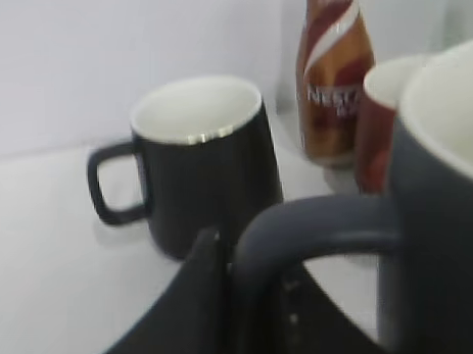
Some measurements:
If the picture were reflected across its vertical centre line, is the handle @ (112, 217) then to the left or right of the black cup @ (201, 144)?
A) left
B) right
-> B) right
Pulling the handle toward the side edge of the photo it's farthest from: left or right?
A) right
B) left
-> A) right
